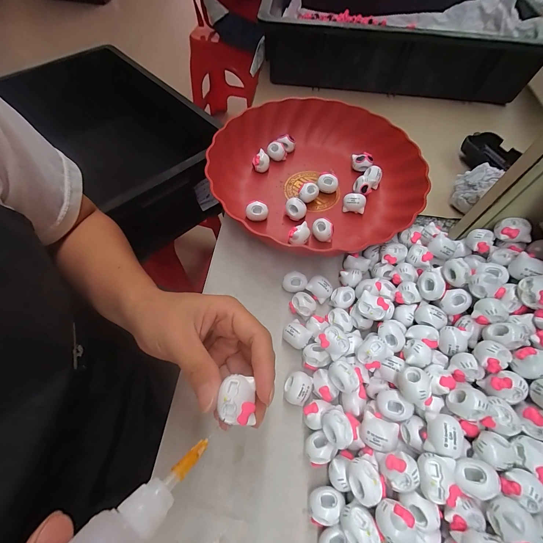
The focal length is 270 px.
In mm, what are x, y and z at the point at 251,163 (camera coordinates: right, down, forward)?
(-26, -142, 363)

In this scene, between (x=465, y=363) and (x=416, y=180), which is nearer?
(x=465, y=363)

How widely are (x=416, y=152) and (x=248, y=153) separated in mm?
207

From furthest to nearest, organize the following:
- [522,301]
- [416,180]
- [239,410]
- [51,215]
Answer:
[416,180] → [51,215] → [522,301] → [239,410]

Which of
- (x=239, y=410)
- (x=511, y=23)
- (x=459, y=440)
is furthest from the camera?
(x=511, y=23)

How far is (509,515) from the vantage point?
156 millimetres

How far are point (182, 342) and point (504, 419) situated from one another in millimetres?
222

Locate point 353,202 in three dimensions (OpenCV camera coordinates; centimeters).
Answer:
(9.6, -8.1, 32.0)

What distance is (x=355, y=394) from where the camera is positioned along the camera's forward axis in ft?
0.730

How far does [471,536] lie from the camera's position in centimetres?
15.8

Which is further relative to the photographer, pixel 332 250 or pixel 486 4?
pixel 486 4

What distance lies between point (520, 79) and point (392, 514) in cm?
60.6

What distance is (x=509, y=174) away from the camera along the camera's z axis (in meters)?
0.228

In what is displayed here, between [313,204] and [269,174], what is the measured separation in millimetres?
77

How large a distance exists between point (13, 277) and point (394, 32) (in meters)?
0.520

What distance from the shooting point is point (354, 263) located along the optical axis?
0.288 m

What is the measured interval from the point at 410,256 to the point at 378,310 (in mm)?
74

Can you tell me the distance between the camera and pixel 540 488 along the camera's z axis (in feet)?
0.548

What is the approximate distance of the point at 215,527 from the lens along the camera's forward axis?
19.4 centimetres

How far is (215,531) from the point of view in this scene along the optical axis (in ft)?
0.633

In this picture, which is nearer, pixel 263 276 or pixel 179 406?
pixel 179 406

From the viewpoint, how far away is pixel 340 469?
194mm

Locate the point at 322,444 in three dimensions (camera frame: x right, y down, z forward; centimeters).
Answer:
(3.8, 12.9, 20.5)
